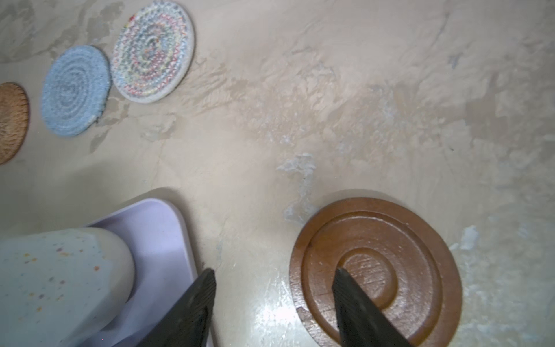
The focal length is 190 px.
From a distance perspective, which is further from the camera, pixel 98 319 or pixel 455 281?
pixel 98 319

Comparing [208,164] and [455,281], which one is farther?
[208,164]

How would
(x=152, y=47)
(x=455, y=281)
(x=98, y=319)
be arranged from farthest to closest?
(x=152, y=47) > (x=98, y=319) > (x=455, y=281)

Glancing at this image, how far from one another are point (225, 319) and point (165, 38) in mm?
262

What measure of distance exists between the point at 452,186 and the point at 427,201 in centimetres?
1.8

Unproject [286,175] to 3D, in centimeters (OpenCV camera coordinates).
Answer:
(1.0, 0.4, 16.6)

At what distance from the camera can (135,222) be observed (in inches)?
7.72

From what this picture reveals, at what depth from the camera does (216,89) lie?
19.1 centimetres

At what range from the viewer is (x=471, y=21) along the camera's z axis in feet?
0.471

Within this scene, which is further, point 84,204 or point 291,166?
point 84,204

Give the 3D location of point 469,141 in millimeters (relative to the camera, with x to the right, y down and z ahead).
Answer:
(137, -19, 137)

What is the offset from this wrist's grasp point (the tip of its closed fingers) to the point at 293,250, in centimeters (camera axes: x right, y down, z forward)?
(1.6, 0.8, 5.8)

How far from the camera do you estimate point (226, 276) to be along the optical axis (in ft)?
0.561

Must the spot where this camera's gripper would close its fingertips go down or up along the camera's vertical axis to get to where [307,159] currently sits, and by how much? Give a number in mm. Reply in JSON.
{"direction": "up", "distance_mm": 59}

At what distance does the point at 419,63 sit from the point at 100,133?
1.059 ft

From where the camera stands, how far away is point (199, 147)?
190 millimetres

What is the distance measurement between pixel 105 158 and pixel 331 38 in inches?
10.27

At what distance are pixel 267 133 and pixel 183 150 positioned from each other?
3.45 inches

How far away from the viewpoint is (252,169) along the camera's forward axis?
174 millimetres

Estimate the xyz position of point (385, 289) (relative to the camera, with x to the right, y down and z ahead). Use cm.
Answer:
(7.8, 7.8, 13.7)

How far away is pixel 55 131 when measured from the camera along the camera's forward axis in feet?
0.770

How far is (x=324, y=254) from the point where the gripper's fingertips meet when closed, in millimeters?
66

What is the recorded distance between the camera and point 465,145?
13.7 cm

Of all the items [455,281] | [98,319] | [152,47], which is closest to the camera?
[455,281]

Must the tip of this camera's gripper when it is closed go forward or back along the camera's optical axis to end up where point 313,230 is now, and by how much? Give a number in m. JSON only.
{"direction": "forward", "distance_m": 0.056}

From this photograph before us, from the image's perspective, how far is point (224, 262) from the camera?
0.173 metres

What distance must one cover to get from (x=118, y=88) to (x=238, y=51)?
142 millimetres
